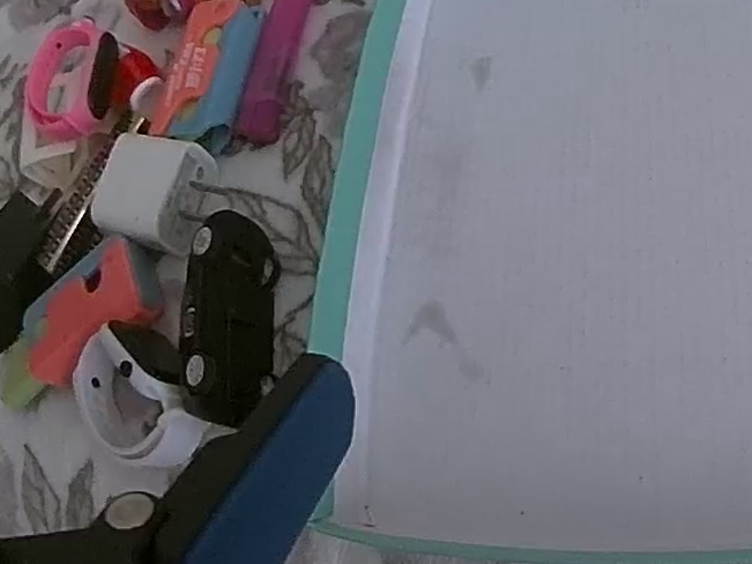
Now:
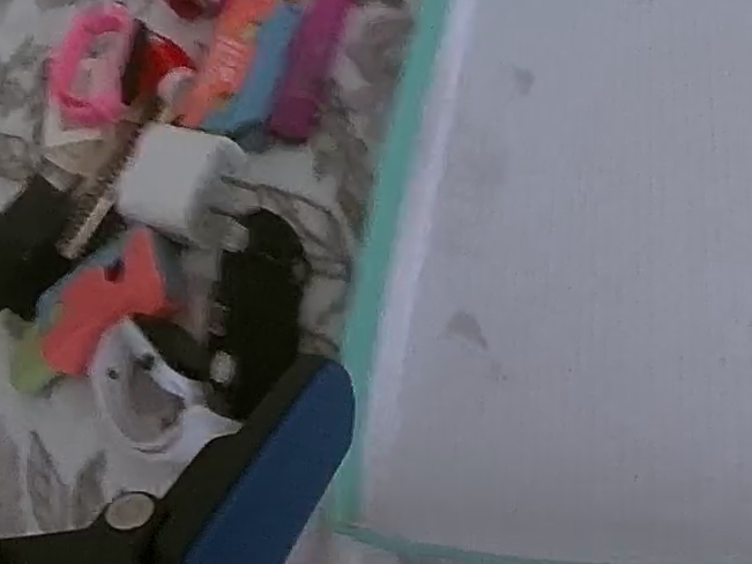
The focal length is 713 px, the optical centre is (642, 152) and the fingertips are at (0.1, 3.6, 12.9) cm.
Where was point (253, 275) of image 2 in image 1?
[225, 278]
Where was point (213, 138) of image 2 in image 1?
[181, 144]
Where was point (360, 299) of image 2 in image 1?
[326, 296]
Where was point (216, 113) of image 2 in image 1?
[183, 120]
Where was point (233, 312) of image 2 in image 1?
[202, 314]
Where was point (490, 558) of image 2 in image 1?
[461, 550]
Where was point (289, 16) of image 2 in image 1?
[252, 20]
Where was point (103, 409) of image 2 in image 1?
[87, 418]
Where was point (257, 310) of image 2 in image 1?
[227, 311]
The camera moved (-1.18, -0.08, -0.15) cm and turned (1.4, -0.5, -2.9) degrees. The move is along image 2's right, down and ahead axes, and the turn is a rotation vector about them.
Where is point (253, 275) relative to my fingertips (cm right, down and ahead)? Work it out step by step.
Same point in image 1: (225, 278)
Lens distortion: too large to triangulate
Estimated depth ≈ 20.3 cm
Right of the camera ≈ -12.6 cm
Down from the camera ≈ 4.0 cm
Offset = (right, down, depth) − fingertips = (-12.6, 4.0, 20.3) − (0.1, 3.6, 12.9) = (-12.7, 0.4, 7.4) cm
Between the fingers? no
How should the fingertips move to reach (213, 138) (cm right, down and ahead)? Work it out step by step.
Same point in image 1: (181, 144)
Lens distortion: too large to triangulate
Estimated depth ≈ 23.3 cm
Right of the camera ≈ -16.2 cm
Down from the camera ≈ -0.6 cm
Offset = (right, down, depth) − fingertips = (-16.2, -0.6, 23.3) − (0.1, 3.6, 12.9) = (-16.3, -4.2, 10.4) cm
Between the fingers? no
